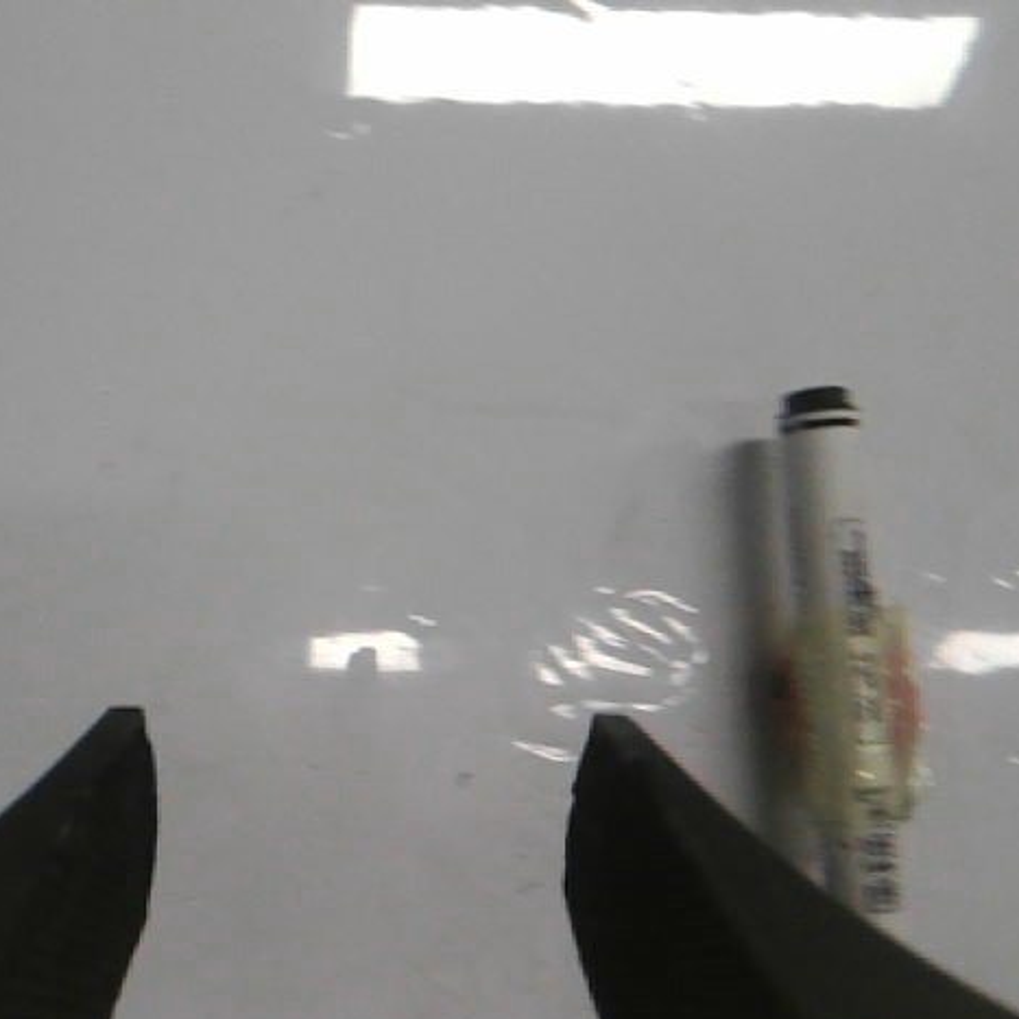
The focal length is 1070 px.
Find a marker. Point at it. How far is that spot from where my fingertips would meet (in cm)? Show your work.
Where the fingertips would meet: at (368, 786), depth ≈ 11.6 cm
Marker: at (854, 769), depth ≈ 21.2 cm
Ahead = object depth − fingertip depth = 21.2 − 11.6 = 9.6 cm
Right of the fingertips ≈ 9.4 cm
Down from the fingertips ≈ 2.3 cm
Straight-line distance = √(ahead² + right² + down²) = √(9.6² + 9.4² + 2.3²) = 13.6 cm
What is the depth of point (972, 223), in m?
0.247
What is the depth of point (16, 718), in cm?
21.8
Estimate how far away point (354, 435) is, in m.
0.230
